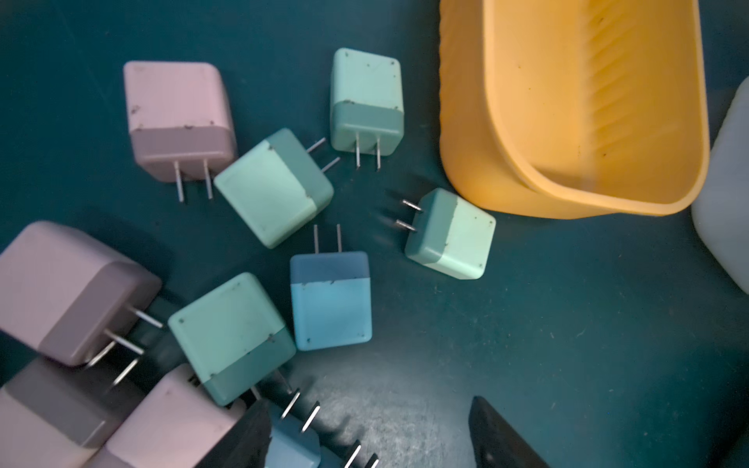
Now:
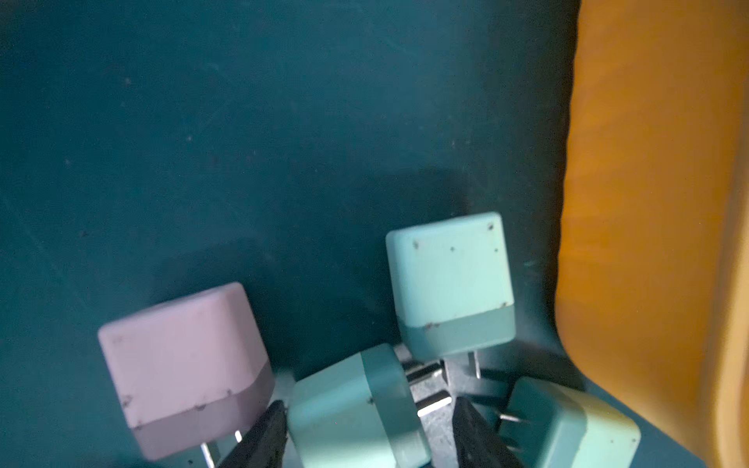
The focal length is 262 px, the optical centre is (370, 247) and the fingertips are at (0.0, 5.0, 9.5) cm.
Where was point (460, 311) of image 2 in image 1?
[367, 100]
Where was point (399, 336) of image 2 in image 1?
[329, 132]
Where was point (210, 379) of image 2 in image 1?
[201, 111]
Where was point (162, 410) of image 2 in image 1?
[159, 122]
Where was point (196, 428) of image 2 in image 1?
[184, 142]
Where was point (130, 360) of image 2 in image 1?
[145, 85]
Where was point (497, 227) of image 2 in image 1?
[396, 65]
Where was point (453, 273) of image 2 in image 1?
[366, 78]
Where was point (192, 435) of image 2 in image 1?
[180, 147]
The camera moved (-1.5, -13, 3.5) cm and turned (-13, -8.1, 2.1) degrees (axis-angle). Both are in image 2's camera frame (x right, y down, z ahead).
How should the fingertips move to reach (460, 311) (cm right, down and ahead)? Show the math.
In image 1: (367, 100)
Lens distortion: small
With the camera's turn undone = (367, 100) rotated by (13, 8.1, -2.1) degrees = (400, 6)
Disparity in y = 6 - 311 = -305 px
Pixels from centre = 6 - 247 = -241 px
Depth = (focal length * move down - pixels from centre * move ahead) / disparity = (262 * (-13) - (-241) * 3.5) / (-305) = (-3406 - (-843.5)) / (-305) = -2562.5 / (-305) = 8.4 cm
Right of the camera ≈ 2.9 cm
Down from the camera ≈ 1.9 cm
Offset = (right, down, depth) - fingertips = (2.9, 1.9, 8.4) - (0.0, 5.0, 9.5) = (2.9, -3.1, -1.1) cm
Between the fingers? no
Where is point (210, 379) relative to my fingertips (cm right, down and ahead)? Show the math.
In image 1: (201, 111)
Lens distortion: small
With the camera's turn undone = (201, 111) rotated by (13, 8.1, -2.1) degrees = (223, 47)
Disparity in y = 47 - 379 = -332 px
Pixels from centre = 47 - 247 = -200 px
Depth = (focal length * move down - pixels from centre * move ahead) / disparity = (262 * (-13) - (-200) * 3.5) / (-332) = (-3406 - (-700)) / (-332) = -2706 / (-332) = 8.2 cm
Right of the camera ≈ -5.0 cm
Down from the camera ≈ 3.8 cm
Offset = (right, down, depth) - fingertips = (-5.0, 3.8, 8.2) - (0.0, 5.0, 9.5) = (-5.0, -1.2, -1.3) cm
Between the fingers? maybe
